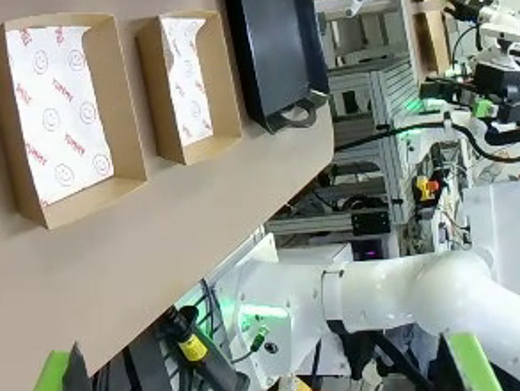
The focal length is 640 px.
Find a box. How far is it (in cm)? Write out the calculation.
Location: (100, 39)
Endpoints: (46, 15), (86, 214)
Span in the image = √((86 - 46)² + (214 - 15)²) = 203 px
Real span ≈ 15.5 cm
Distance = focal length · real span / span in the image = 640 · 15.5 / 203 = 48.9 cm
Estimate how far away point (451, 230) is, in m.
2.693
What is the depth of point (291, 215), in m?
2.725
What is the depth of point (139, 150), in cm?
52.4
